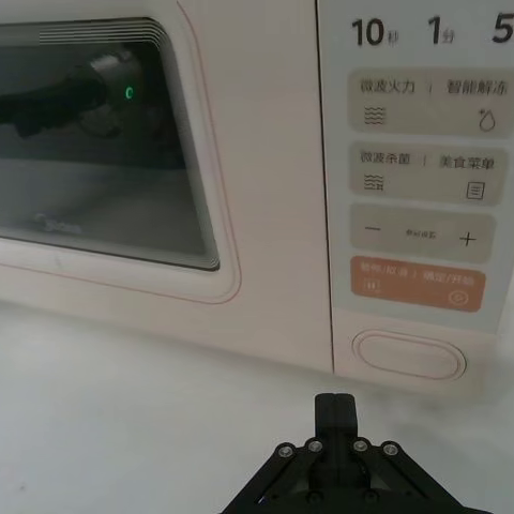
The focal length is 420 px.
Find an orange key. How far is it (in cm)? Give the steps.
Position in the image: (418, 284)
Edge pixels: (351, 274), (483, 292)
Apparent size = sqrt((483 - 351)^2 + (292 - 274)^2) = 133 px
Real size: about 5.9 cm
Depth = focal length * real size / apparent size = 420 * 5.9 / 133 = 18.6 cm
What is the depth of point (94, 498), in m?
0.212
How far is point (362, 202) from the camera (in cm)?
17.8
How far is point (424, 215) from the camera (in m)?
0.172
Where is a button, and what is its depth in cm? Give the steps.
Position in the image: (410, 357)
Edge pixels: (354, 345), (464, 365)
Apparent size = sqrt((464 - 354)^2 + (365 - 345)^2) = 112 px
Real size: about 5.6 cm
Depth = focal length * real size / apparent size = 420 * 5.6 / 112 = 21.0 cm
